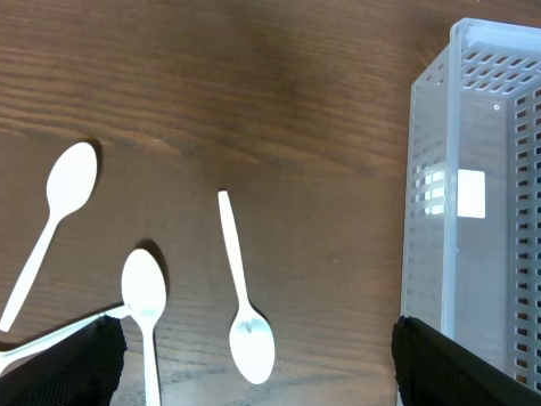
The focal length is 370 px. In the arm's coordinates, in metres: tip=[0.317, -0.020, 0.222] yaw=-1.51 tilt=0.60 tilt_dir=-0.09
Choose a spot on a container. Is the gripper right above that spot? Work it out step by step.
Container: at (508, 237)
Where the gripper would land: (224, 281)
Gap right in the image ≈ 0.270 m
Gap up in the image ≈ 0.041 m
Image right, in the arm's axes = (cos(yaw), sin(yaw)) = (cos(-1.51), sin(-1.51)) = (0.061, -0.998)
Image up, in the arm's axes = (-sin(yaw), cos(yaw)) = (0.998, 0.061)
Move = gap right × image right + gap up × image up = 0.270 × (0.061, -0.998) + 0.041 × (0.998, 0.061) = (0.057, -0.267) m
New position = tip + move = (0.317, -0.020) + (0.057, -0.267) = (0.374, -0.287) m
Length of the move = √(0.057² + (-0.267)²) = 0.273 m
Lined up (within 0.02 m)? 0.273 ≥ 0.02, so no
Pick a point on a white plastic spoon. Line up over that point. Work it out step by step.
White plastic spoon: at (144, 285)
Where the gripper would land: (224, 281)
Gap right in the image ≈ -0.068 m
Gap up in the image ≈ -0.004 m
Image right, in the arm's axes = (cos(yaw), sin(yaw)) = (cos(-1.51), sin(-1.51)) = (0.061, -0.998)
Image up, in the arm's axes = (-sin(yaw), cos(yaw)) = (0.998, 0.061)
Move = gap right × image right + gap up × image up = -0.068 × (0.061, -0.998) + (-0.004) × (0.998, 0.061) = (-0.008, 0.068) m
New position = tip + move = (0.317, -0.020) + (-0.008, 0.068) = (0.309, 0.048) m
Length of the move = √((-0.008)² + 0.068²) = 0.068 m
Lined up before the move (within 0.02 m)? 0.068 ≥ 0.02, so no
